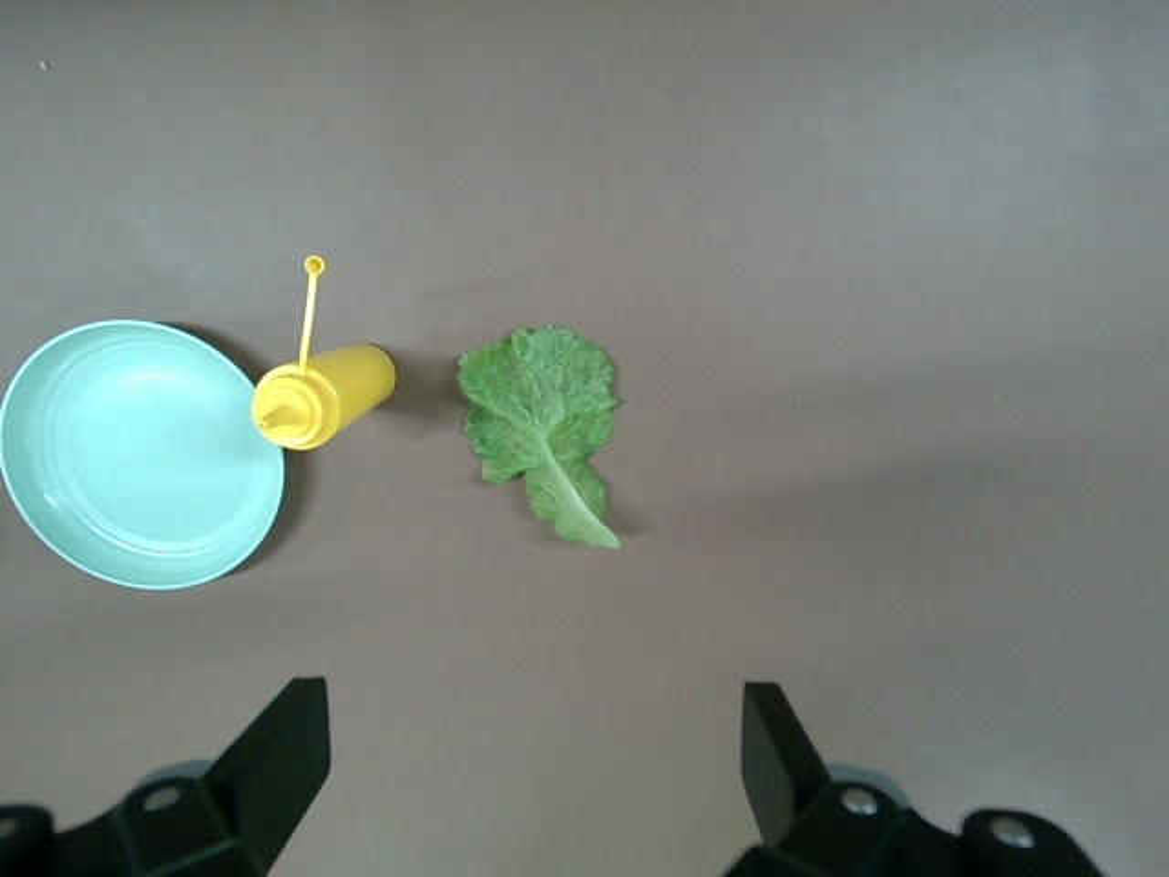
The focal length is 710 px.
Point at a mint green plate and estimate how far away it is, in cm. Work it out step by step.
Pixel: (139, 466)
Endpoints: (81, 327), (195, 583)
Size in the image = sqrt((195 - 81)^2 + (583 - 327)^2) = 280 px
Physical size: about 19.7 cm
Distance from the camera = focal length * physical size / size in the image = 710 * 19.7 / 280 = 50.0 cm
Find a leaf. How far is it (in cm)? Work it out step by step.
Pixel: (537, 384)
Endpoints: (537, 329), (539, 518)
Size in the image = sqrt((539 - 537)^2 + (518 - 329)^2) = 189 px
Physical size: about 13.8 cm
Distance from the camera = focal length * physical size / size in the image = 710 * 13.8 / 189 = 51.8 cm
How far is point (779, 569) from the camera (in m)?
0.564
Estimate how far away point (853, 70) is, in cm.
48.7
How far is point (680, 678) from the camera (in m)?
0.582
